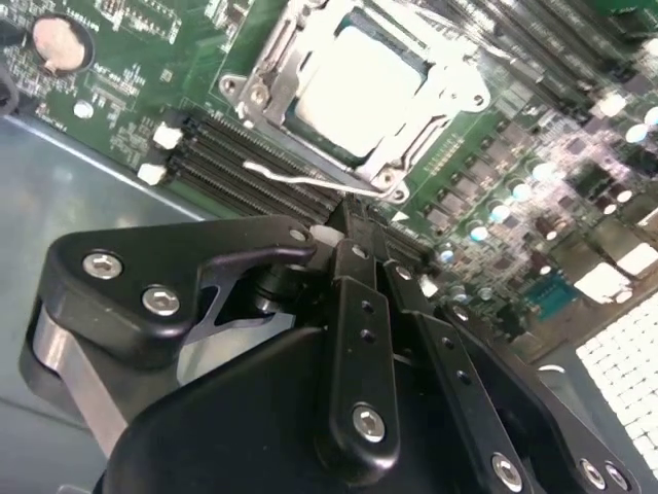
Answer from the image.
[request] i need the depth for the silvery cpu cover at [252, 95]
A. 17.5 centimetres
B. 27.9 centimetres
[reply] A
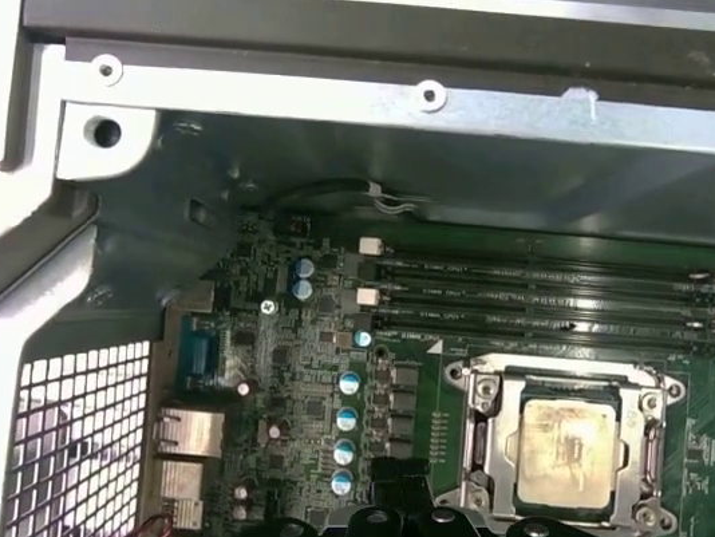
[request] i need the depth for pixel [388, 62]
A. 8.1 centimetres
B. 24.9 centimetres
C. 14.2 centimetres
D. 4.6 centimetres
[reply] A
